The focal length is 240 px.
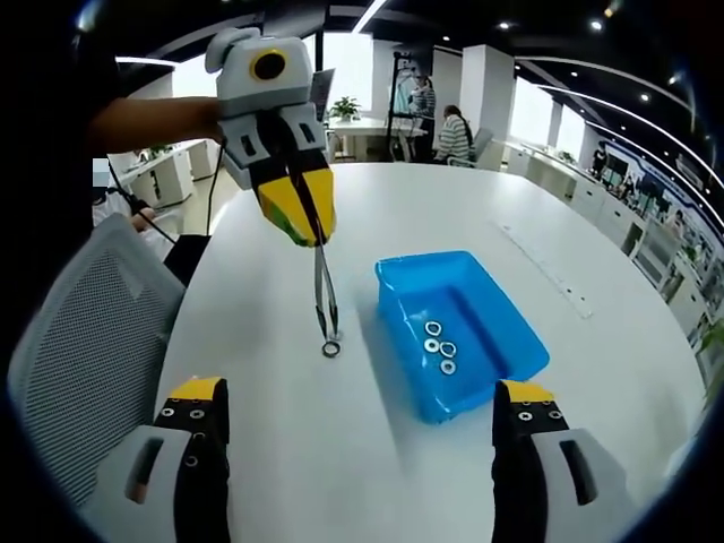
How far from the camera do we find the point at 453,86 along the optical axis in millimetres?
2999

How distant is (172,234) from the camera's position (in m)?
0.727

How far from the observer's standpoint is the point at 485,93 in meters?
2.697

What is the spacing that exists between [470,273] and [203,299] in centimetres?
34.3

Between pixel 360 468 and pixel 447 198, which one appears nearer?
pixel 360 468

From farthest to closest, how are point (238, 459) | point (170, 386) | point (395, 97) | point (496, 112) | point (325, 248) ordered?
point (496, 112) → point (395, 97) → point (325, 248) → point (170, 386) → point (238, 459)

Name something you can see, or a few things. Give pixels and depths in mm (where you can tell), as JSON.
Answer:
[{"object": "washer", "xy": [330, 350], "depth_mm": 227}, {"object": "container", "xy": [498, 341], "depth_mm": 220}, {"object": "tweezers", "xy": [325, 289]}]

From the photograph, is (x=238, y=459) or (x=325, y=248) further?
(x=325, y=248)

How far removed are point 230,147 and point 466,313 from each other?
0.939ft

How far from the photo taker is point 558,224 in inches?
20.12

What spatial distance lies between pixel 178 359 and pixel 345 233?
1.020 feet

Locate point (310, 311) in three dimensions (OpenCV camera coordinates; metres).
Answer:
(-0.059, 0.039, 0.263)

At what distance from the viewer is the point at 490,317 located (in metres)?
0.235

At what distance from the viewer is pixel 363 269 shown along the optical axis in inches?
12.70

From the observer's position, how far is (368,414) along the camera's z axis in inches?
7.01

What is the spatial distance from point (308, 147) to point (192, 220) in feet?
8.677

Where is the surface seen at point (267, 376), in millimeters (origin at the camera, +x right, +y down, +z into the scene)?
(-90, 94, 199)

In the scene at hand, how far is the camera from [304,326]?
0.248 meters
